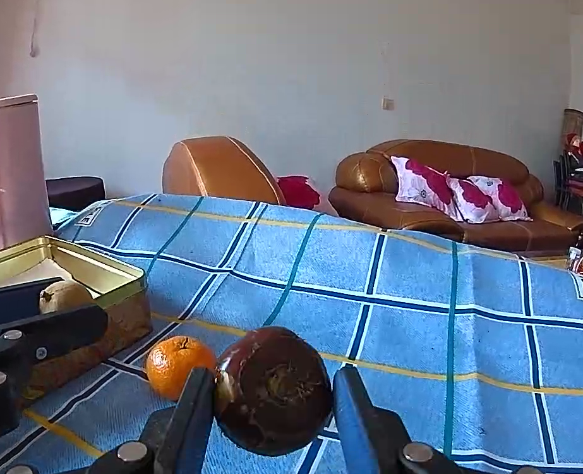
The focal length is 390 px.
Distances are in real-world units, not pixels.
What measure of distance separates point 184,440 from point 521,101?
160.56 inches

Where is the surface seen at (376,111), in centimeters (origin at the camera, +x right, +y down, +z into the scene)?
(64.0, -95.2, 278.0)

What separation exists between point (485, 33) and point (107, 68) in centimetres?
309.0

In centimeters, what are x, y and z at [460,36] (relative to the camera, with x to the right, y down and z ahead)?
(144.9, -174.9, 279.1)

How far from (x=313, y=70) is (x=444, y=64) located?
3.846 ft

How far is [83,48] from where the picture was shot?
2026mm

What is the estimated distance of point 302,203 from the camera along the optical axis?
6.555 ft

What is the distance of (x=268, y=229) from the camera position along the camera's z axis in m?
0.425

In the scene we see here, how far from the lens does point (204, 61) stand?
2.319 m

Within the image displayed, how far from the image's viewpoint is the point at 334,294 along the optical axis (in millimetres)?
353

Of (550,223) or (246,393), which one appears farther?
(550,223)

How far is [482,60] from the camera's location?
2.914 meters

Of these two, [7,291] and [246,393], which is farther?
[7,291]

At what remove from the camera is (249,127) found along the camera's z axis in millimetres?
2556

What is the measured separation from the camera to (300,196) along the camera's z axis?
6.620 feet

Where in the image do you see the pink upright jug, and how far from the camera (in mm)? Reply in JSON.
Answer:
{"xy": [4, 164], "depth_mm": 396}

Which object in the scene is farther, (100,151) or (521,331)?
(100,151)

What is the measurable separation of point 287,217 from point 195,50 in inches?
90.04
